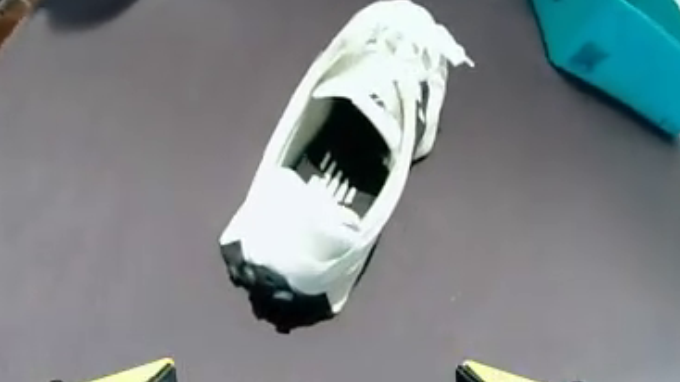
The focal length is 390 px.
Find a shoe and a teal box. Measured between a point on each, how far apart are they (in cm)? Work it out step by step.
Shoe: pixel (401, 62), depth ≈ 22.2 cm
Teal box: pixel (616, 30), depth ≈ 31.9 cm
Gap across the image ≈ 32.9 cm
Depth gap = 31.9 - 22.2 = 9.7 cm
Distance = √(gap across the image² + depth gap²) = √(32.9² + 9.7²) = 34.3 cm
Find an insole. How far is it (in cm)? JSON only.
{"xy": [343, 158], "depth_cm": 25.9}
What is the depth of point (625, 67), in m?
0.36
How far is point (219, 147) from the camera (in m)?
0.29
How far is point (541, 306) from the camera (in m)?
0.29
